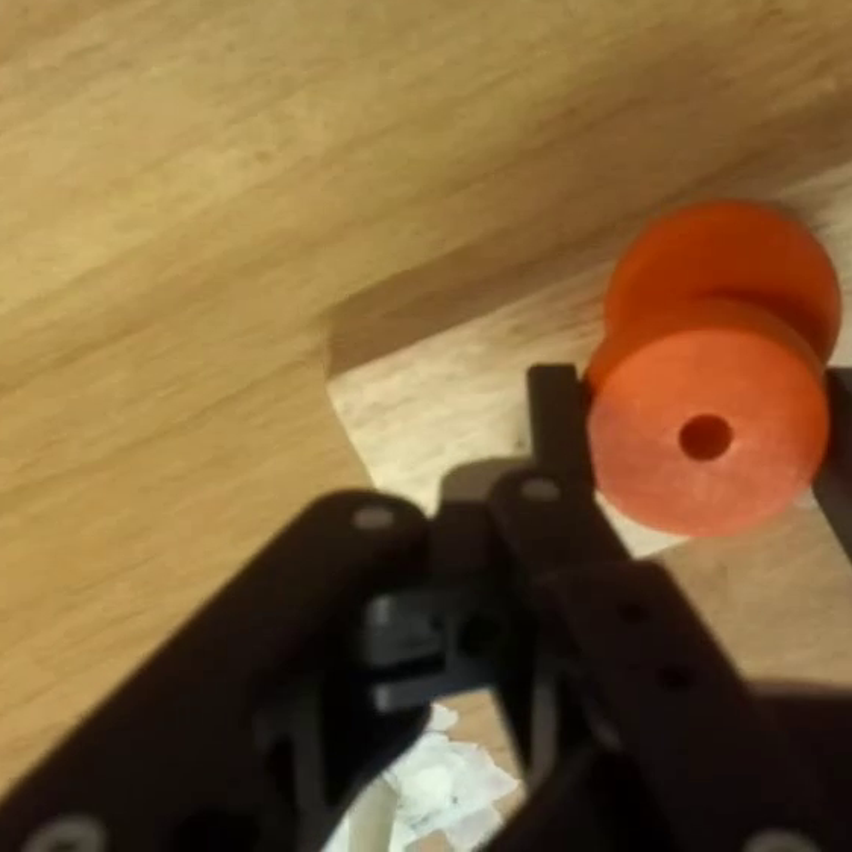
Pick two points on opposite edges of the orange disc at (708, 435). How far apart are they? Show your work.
True span ≈ 3.5 cm
Edge pixels: (708, 299), (708, 534)
Span in pixels = 534 - 299 = 235 px
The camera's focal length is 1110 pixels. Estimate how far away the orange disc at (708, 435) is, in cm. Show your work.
Depth = focal length * true span / span in pixels = 1110 * 3.5 / 235 = 16.5 cm
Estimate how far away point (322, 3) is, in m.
0.178
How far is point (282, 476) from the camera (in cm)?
20.5
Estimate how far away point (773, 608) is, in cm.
21.5
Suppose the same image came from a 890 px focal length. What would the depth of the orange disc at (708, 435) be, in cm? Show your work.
Depth = focal length * true span / span in pixels = 890 * 3.5 / 235 = 13.3 cm
